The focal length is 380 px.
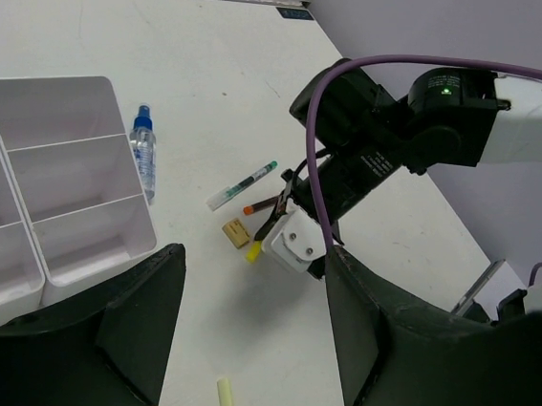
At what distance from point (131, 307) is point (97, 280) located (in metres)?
0.254

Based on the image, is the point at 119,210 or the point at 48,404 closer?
the point at 48,404

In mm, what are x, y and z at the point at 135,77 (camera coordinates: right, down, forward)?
(-188, -173, 517)

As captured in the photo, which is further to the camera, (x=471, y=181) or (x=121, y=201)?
(x=471, y=181)

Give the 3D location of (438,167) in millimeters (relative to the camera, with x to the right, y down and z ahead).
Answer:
(370, -78, 831)

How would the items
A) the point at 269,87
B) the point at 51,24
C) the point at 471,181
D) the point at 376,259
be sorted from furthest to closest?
the point at 471,181
the point at 269,87
the point at 376,259
the point at 51,24

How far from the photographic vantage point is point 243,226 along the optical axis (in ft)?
1.560

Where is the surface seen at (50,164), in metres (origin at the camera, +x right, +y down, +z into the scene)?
(-0.184, -0.032, 0.309)

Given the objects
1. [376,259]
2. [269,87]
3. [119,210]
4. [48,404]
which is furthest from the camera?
[269,87]

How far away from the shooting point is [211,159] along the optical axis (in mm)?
518

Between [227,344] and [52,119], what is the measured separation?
0.919ft

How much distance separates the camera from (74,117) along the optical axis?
33.8cm

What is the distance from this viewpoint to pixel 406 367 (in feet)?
0.199

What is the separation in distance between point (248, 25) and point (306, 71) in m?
0.142

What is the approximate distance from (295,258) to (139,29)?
1.491ft

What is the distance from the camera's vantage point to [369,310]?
0.083 m

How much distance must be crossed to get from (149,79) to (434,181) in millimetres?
638

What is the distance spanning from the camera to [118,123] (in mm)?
333

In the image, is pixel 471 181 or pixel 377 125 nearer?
pixel 377 125

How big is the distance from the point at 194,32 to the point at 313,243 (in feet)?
1.556

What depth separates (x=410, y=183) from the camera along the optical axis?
0.747 metres

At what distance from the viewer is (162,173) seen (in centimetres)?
46.7

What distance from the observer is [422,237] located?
2.226 feet
